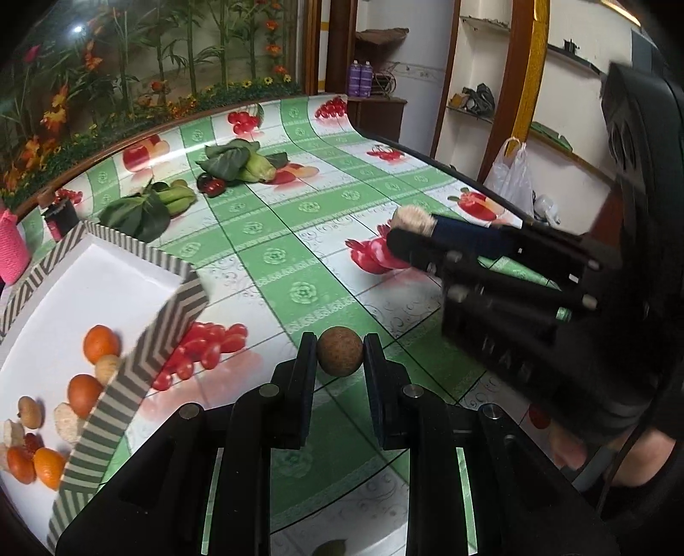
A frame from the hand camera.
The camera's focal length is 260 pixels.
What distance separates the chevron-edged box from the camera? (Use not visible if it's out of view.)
13.5 cm
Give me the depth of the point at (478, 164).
114.6 cm
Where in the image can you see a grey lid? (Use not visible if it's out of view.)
not visible
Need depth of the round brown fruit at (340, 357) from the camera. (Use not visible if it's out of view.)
11.0 cm
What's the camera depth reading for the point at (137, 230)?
23.0 cm
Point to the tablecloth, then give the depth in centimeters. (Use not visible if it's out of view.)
(274, 257), 22.5 cm
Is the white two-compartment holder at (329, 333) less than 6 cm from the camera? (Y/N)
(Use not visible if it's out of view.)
not visible
